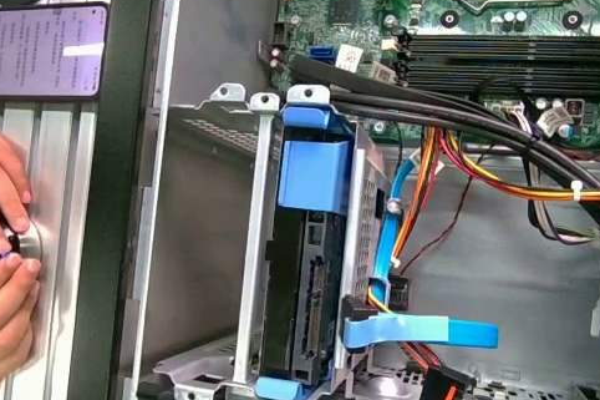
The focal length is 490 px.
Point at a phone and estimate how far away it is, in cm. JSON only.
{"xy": [28, 52], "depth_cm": 40.5}
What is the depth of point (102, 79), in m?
0.19
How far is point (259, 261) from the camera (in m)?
0.20
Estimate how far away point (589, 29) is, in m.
0.30
